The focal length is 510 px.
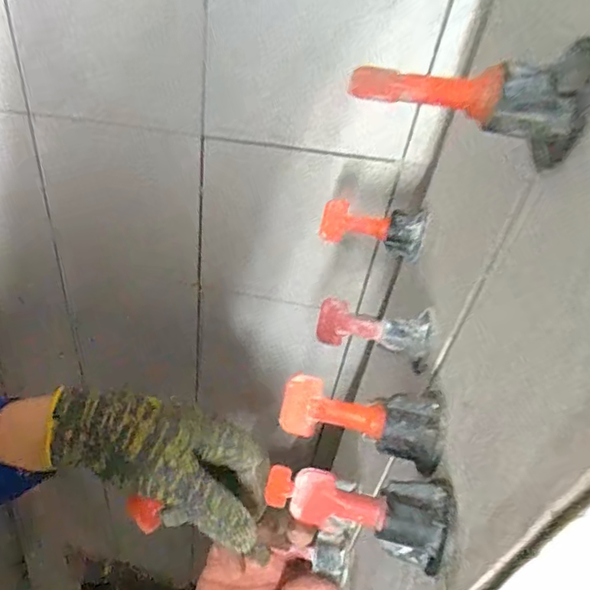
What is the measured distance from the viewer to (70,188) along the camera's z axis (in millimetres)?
428

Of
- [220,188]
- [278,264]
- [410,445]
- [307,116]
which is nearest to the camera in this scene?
[410,445]

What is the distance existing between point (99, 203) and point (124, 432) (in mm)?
223

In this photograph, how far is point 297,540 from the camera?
1.113 ft

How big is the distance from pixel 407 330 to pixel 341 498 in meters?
0.092

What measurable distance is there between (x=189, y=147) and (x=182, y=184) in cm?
3.4

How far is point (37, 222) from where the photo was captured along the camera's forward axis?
0.447 metres

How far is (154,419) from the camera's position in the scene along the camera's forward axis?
1.057ft

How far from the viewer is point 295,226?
443 millimetres

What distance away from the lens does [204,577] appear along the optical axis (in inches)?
14.67

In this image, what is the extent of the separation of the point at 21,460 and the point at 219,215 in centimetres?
25.1

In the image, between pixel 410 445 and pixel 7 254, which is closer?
pixel 410 445

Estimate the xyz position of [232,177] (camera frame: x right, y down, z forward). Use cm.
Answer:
(-5.4, -9.5, 41.8)

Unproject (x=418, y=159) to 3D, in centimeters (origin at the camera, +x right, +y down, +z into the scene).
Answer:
(8.5, -9.7, 39.5)

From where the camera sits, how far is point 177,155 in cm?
40.7

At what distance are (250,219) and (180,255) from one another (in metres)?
0.081

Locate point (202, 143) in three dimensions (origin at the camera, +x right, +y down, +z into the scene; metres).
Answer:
(-0.075, -0.119, 0.399)

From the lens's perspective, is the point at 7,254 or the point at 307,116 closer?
the point at 307,116

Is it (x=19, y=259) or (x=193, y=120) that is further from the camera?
(x=19, y=259)

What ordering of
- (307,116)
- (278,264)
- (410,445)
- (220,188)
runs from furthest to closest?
(278,264), (220,188), (307,116), (410,445)

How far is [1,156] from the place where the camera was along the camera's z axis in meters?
0.412

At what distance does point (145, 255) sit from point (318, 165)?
18.6 cm

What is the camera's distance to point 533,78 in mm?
148
